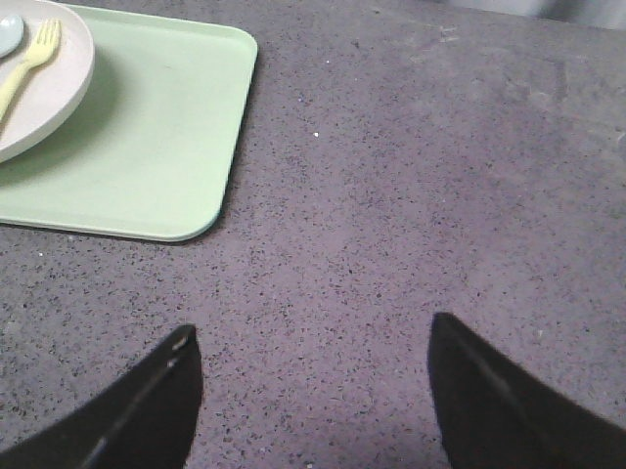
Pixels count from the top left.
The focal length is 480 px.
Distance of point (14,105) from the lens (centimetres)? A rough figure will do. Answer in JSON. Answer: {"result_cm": 42}
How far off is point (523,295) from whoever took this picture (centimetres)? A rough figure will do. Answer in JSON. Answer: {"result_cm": 35}
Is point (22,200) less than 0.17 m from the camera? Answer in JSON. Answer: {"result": false}
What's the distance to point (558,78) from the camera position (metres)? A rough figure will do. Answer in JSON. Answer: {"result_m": 0.52}
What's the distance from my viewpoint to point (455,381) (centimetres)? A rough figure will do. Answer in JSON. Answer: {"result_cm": 10}
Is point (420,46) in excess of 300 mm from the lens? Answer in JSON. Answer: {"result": true}
